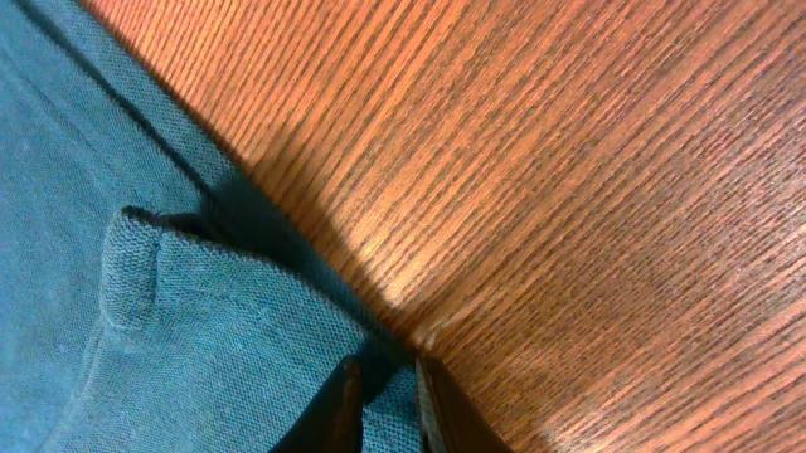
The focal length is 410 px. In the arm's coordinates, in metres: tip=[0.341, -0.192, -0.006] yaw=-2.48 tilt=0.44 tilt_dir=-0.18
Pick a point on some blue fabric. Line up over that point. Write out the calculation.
Blue fabric: pixel (183, 326)
Spot straight below the gripper: (403, 367)
Gap right in the image ≈ -0.065 m
Gap up in the image ≈ 0.003 m
Image right, in the arm's axes = (cos(yaw), sin(yaw)) = (cos(-2.48), sin(-2.48)) = (-0.789, -0.614)
Image up, in the arm's axes = (-sin(yaw), cos(yaw)) = (0.614, -0.789)
Move = gap right × image right + gap up × image up = -0.065 × (-0.789, -0.614) + 0.003 × (0.614, -0.789) = (0.053, 0.038) m
Goal = tip + move = (0.341, -0.192) + (0.053, 0.038) = (0.394, -0.154) m
Distance to move = √(0.053² + 0.038²) = 0.065 m
Lined up already (within 0.02 m)? 0.065 ≥ 0.02, so no
